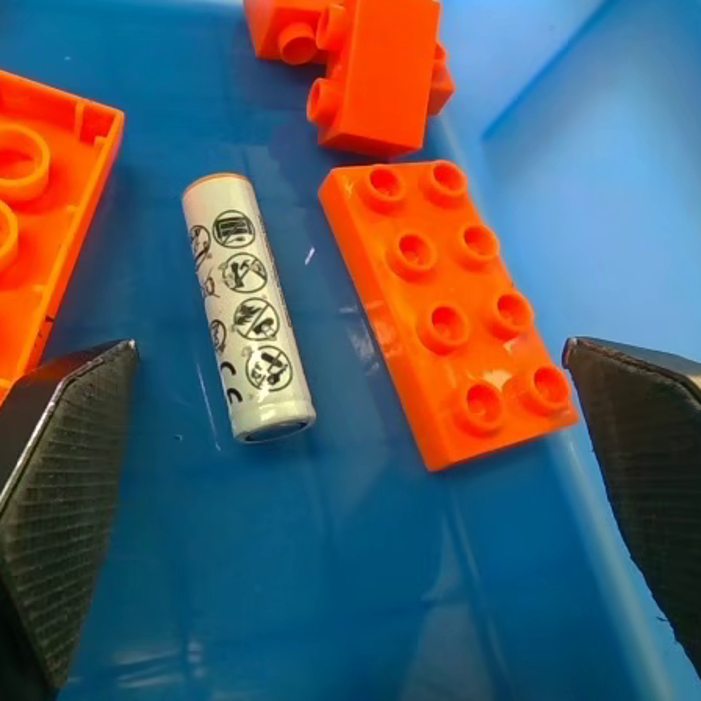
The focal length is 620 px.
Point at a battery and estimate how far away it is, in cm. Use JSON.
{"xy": [265, 388], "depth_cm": 9.8}
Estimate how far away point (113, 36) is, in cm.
13.4
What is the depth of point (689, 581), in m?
0.07
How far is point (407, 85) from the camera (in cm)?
12.8
